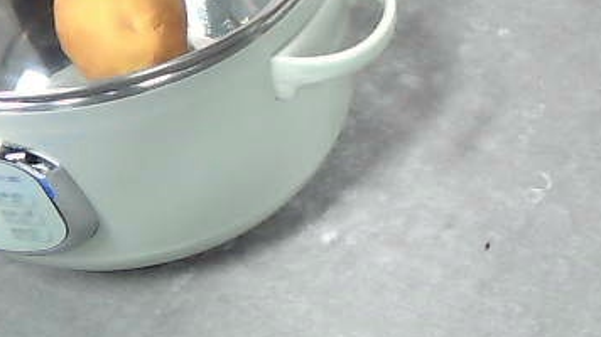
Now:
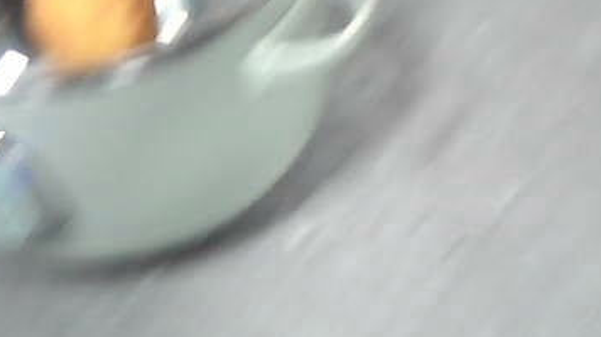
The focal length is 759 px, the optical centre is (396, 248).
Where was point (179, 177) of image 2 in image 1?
[206, 184]
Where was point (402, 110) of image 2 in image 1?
[427, 112]
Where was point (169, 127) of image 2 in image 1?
[195, 133]
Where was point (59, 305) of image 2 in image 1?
[89, 314]
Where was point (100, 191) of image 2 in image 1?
[127, 199]
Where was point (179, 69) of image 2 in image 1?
[204, 75]
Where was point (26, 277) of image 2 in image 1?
[55, 286]
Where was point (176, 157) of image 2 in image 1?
[202, 163]
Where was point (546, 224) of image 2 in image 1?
[576, 225]
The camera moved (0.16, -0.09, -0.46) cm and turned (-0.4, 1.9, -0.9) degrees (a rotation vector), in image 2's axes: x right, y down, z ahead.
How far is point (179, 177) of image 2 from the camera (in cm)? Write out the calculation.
Same point in image 1: (206, 184)
Lens distortion: small
Corrected for the turn = (206, 184) rotated by (0.4, -1.9, 0.9) degrees = (180, 175)
Shift in y = 175 − 177 = -2 px, too small to triangulate
Depth ≈ 34.1 cm
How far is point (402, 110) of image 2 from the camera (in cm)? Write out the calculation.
Same point in image 1: (427, 112)
Lens distortion: small
Corrected for the turn = (427, 112) rotated by (0.4, -1.9, 0.9) degrees = (404, 107)
Shift in y = 107 − 110 = -3 px, too small to triangulate
Depth ≈ 47.1 cm
